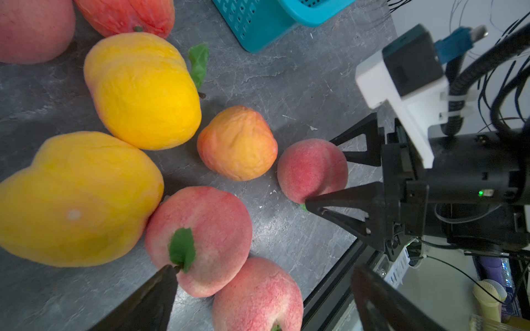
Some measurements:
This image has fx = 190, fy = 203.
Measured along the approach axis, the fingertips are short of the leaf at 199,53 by 0.113m.
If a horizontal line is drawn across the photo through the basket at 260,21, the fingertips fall below it.
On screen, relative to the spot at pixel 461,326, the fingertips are higher.
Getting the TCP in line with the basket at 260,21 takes 0.003m left and 0.126m up.
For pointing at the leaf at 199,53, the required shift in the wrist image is up.
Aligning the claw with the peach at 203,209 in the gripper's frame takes 0.042m left and 0.004m up.
